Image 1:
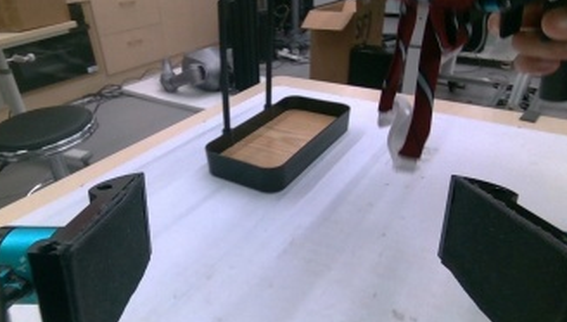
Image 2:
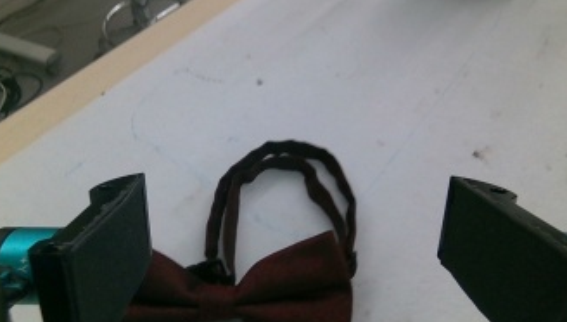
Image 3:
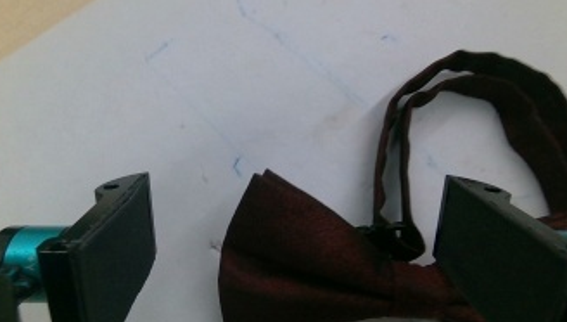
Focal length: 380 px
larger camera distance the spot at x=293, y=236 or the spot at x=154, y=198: spot at x=154, y=198
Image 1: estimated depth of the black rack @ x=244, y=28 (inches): 80.2
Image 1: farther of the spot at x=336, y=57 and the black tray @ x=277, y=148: spot at x=336, y=57
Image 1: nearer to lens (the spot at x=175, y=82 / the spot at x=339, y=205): spot at x=339, y=205
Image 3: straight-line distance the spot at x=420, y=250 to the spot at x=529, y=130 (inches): 3.1
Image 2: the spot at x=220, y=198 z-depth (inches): 8.2
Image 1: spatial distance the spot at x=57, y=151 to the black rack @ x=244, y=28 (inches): 50.4
